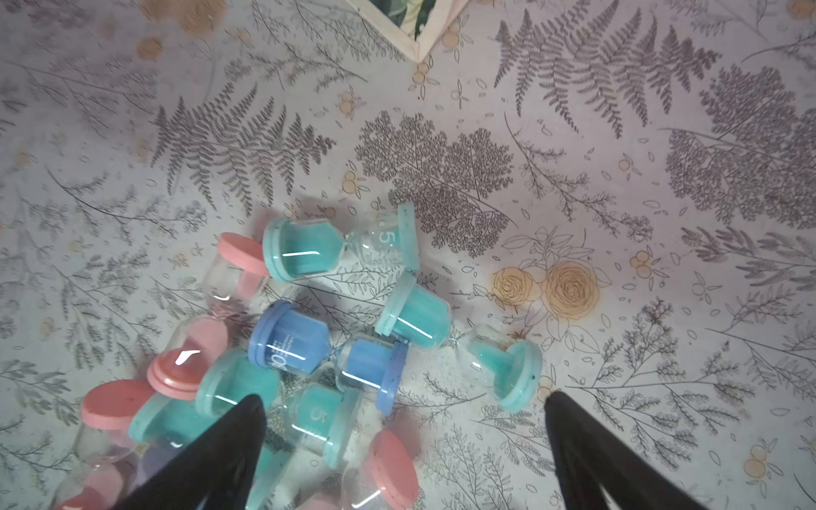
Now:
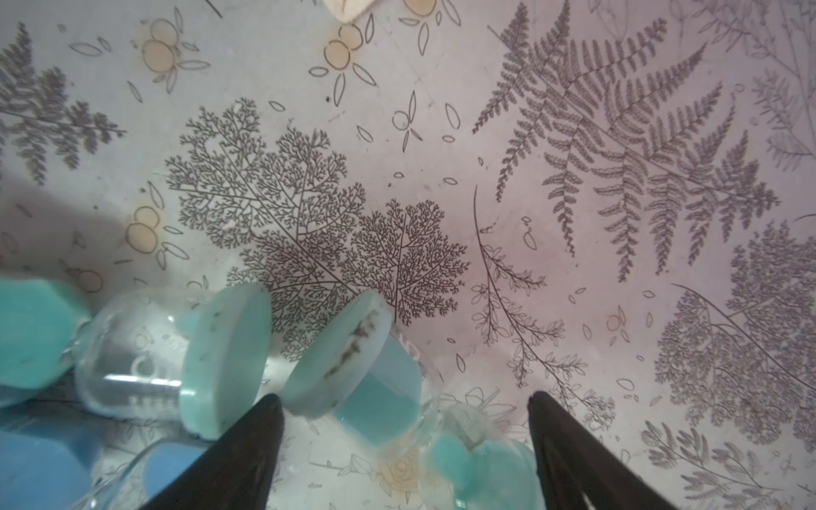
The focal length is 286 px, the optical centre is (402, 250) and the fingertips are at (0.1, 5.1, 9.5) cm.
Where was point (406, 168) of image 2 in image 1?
[464, 116]
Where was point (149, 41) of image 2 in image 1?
[341, 102]
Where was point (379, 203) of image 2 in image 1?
[454, 137]
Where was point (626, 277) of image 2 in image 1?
[621, 134]
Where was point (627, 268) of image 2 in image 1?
[619, 129]
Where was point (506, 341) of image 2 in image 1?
[551, 193]
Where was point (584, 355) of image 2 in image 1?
[610, 191]
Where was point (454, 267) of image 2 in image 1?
[504, 159]
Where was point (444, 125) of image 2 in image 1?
[478, 89]
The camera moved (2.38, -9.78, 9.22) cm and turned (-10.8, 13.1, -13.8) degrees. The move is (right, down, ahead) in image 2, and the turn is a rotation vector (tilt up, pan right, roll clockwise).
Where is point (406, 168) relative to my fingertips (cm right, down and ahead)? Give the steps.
Same point in image 1: (464, 116)
Lens distortion: small, but non-square pixels can throw off triangulation
Depth ≈ 11.6 cm
Right of the camera ≈ 0.2 cm
Down from the camera ≈ -3.1 cm
Offset = (right, down, depth) − fingertips = (0.2, -3.1, 11.6) − (0.1, 5.1, 9.5) = (0.1, -8.2, 2.1) cm
Between the fingers? no
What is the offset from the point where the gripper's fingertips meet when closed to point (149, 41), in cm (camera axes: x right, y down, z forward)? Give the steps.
Same point in image 1: (341, 102)
Lens distortion: small
Corrected for the turn = (341, 102) rotated by (10.8, -13.1, 13.8) degrees = (308, -11)
Shift in x = 308 − 149 = 159 px
Pixels from centre = 308 − 402 = -94 px
Depth = (focal length × move right − pixels from centre × move ahead) / shift = (286 × 2.38 − (-94) × 9.22) / 159 = (680.68 − (-866.68)) / 159 = 1547.36 / 159 = 9.7 cm
Right of the camera ≈ -8.7 cm
Down from the camera ≈ -6.7 cm
Offset = (right, down, depth) − fingertips = (-8.7, -6.7, 9.7) − (0.1, 5.1, 9.5) = (-8.8, -11.8, 0.2) cm
Between the fingers? no
